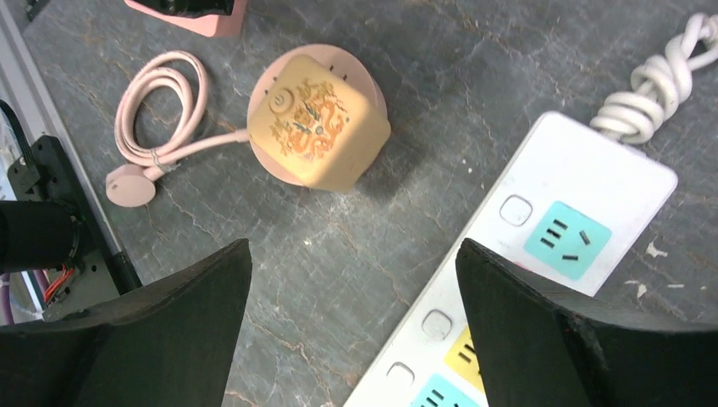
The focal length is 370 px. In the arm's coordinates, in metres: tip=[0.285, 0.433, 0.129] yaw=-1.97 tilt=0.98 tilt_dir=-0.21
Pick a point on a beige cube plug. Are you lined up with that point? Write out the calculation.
Beige cube plug: at (317, 126)
Where the gripper would land if lowered straight down: (400, 238)
Offset right in the picture ≈ -0.027 m
Offset up in the picture ≈ 0.060 m
Picture right, in the arm's axes = (cos(yaw), sin(yaw)) = (cos(-1.97), sin(-1.97)) = (-0.389, -0.921)
Picture up, in the arm's axes = (-sin(yaw), cos(yaw)) = (0.921, -0.389)
Move = offset right · picture right + offset up · picture up = -0.027 · (-0.389, -0.921) + 0.060 · (0.921, -0.389) = (0.066, 0.002) m
New position = tip + move = (0.285, 0.433) + (0.066, 0.002) = (0.351, 0.435) m
Distance to move = √(0.066² + 0.002²) = 0.066 m
Lined up (within 0.02 m)? 0.066 ≥ 0.02, so no
